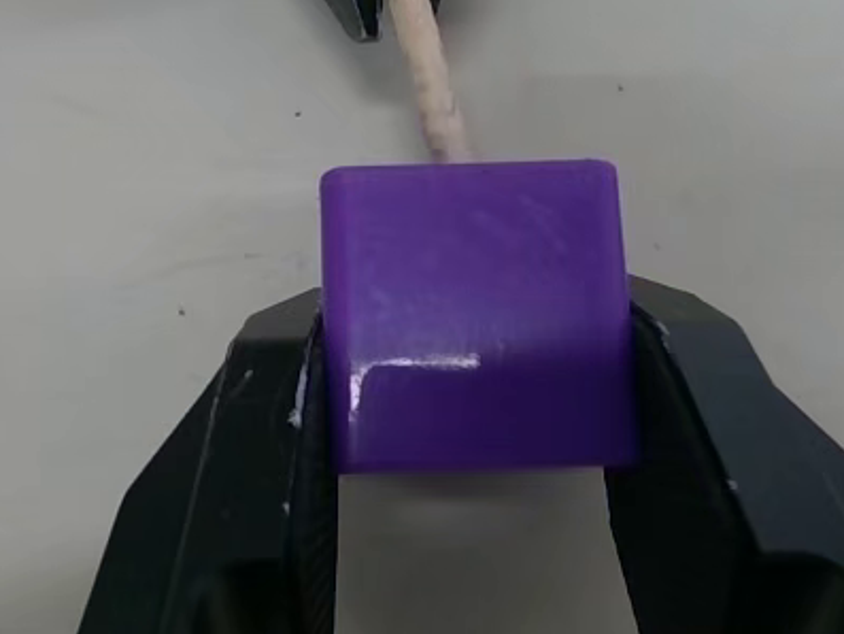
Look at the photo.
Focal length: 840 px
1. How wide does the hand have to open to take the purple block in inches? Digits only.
1.1
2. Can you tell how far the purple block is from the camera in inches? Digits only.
3.1
